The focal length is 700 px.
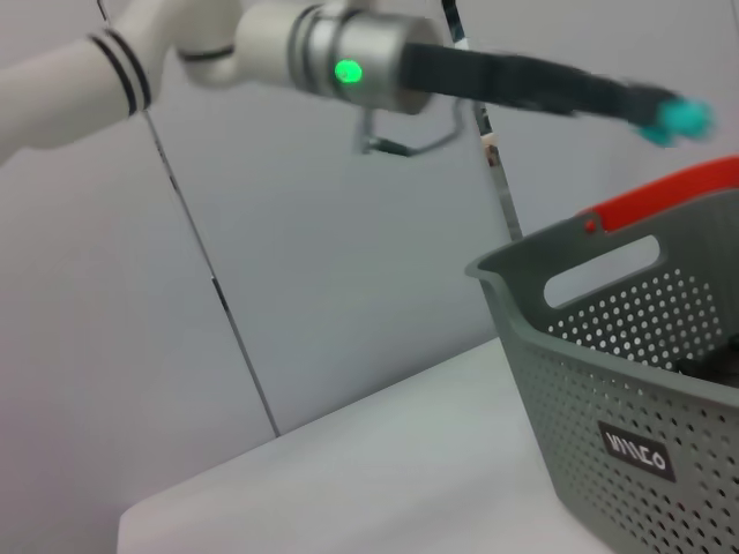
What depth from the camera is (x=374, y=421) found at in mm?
806

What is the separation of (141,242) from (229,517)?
0.33 meters

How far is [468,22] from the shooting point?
0.88m

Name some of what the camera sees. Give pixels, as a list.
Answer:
- small teal block (680,117)

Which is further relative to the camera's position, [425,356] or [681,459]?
[425,356]

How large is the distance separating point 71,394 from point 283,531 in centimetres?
32.5

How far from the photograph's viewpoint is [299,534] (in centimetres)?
62.9

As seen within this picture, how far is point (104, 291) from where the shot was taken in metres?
0.81

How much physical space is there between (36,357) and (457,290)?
51.5cm

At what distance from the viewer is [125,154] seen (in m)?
0.80

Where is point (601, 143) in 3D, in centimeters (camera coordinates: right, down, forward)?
(24.8, -15.0, 77.8)

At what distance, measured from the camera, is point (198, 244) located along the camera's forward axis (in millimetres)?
830

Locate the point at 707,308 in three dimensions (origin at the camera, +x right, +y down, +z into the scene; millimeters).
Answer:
(276, 25, 590)

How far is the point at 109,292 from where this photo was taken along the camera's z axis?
0.81 metres

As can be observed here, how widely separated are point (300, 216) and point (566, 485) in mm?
487

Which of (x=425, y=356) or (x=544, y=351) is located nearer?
(x=544, y=351)

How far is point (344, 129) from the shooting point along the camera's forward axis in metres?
0.86

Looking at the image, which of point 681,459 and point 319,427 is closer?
point 681,459
